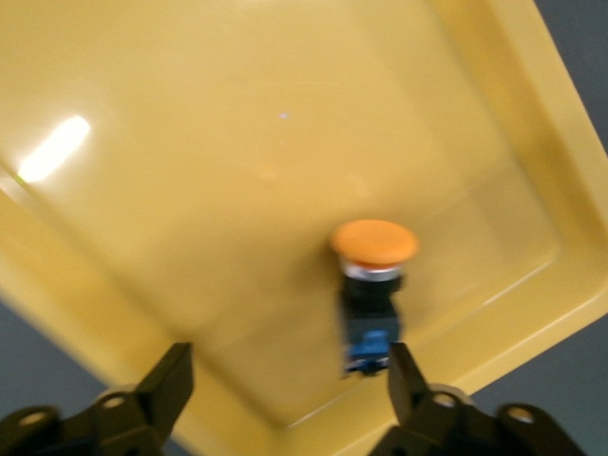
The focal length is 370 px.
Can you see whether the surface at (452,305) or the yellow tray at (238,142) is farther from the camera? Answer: The surface at (452,305).
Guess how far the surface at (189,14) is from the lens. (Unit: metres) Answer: 0.17 metres.
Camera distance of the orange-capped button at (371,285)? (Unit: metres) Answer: 0.17 metres.
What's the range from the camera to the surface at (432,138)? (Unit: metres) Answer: 0.19 metres.
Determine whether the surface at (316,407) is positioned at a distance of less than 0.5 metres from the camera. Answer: Yep.
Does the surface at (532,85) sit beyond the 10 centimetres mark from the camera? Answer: Yep.
